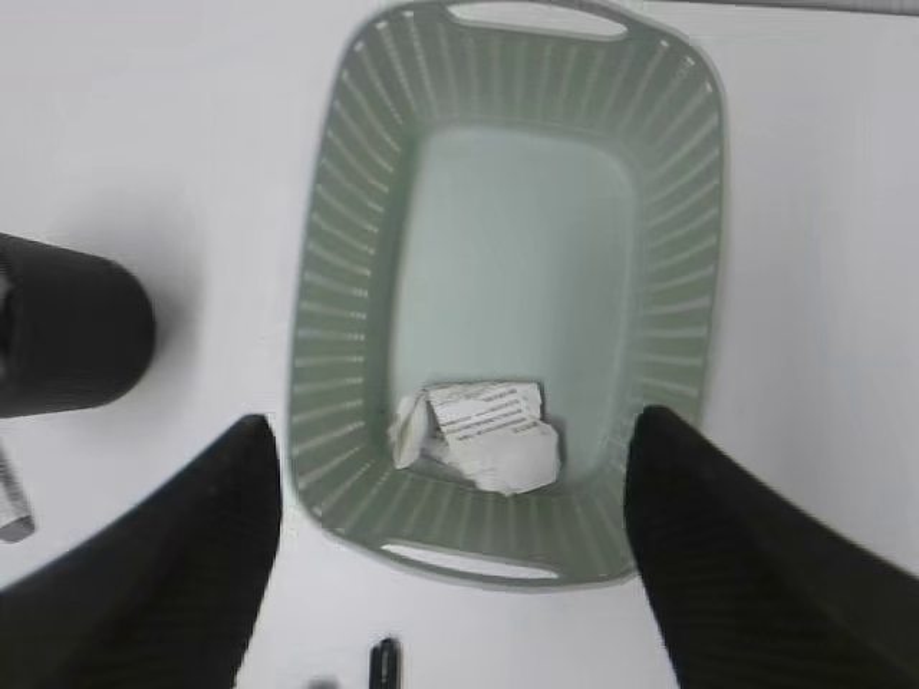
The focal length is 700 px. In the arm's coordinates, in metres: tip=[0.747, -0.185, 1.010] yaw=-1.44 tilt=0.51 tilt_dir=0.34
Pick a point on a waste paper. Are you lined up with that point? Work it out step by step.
Waste paper: at (480, 435)
Spot straight below the gripper: (499, 405)
Gap right in the image ≈ -0.009 m
Gap up in the image ≈ -0.014 m
Image right, in the arm's axes = (cos(yaw), sin(yaw)) = (cos(-1.44), sin(-1.44)) = (0.130, -0.991)
Image up, in the arm's axes = (-sin(yaw), cos(yaw)) = (0.991, 0.130)
Move = gap right × image right + gap up × image up = -0.009 × (0.130, -0.991) + (-0.014) × (0.991, 0.130) = (-0.015, 0.007) m
New position = tip + move = (0.747, -0.185) + (-0.015, 0.007) = (0.732, -0.178) m
Distance to move = √((-0.015)² + 0.007²) = 0.017 m
Lined up (within 0.02 m)? 0.017 < 0.02, so yes
